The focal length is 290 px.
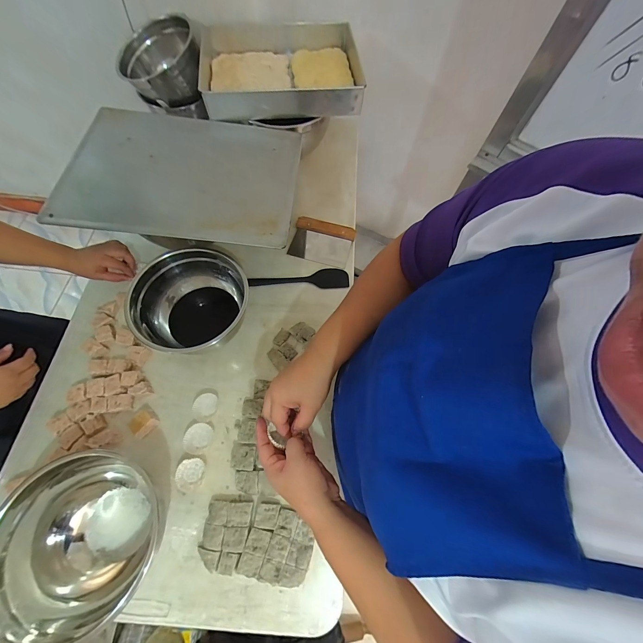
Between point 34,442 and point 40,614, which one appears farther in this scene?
point 34,442

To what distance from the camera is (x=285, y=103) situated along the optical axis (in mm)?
662

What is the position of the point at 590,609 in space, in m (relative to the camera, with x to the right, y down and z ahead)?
(0.123, 0.131, 0.133)

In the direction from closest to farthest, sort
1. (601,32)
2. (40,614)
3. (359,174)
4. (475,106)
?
(40,614)
(601,32)
(475,106)
(359,174)

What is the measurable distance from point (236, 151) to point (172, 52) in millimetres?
406

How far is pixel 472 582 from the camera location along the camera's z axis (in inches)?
6.93

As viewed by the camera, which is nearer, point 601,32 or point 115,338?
point 601,32

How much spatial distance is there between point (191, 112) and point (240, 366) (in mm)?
711

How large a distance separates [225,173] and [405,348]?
54.0 cm

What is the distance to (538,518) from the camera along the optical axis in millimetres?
160

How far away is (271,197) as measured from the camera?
0.605 meters

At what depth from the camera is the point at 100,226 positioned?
0.544 metres

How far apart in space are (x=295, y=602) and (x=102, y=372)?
521 mm

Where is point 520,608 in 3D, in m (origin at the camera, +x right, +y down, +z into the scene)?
(0.103, 0.149, 0.152)

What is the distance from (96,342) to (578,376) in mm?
720

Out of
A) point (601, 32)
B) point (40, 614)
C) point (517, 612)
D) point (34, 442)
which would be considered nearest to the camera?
point (517, 612)

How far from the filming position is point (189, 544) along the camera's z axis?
481mm

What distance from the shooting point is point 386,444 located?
0.245 m

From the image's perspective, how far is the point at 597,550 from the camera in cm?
13.9

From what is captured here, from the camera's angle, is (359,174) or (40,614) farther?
(359,174)

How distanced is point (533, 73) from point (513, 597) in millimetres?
697

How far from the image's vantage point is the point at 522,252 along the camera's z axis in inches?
7.78

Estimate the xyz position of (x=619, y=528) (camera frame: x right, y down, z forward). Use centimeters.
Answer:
(13.7, 9.5, 13.5)
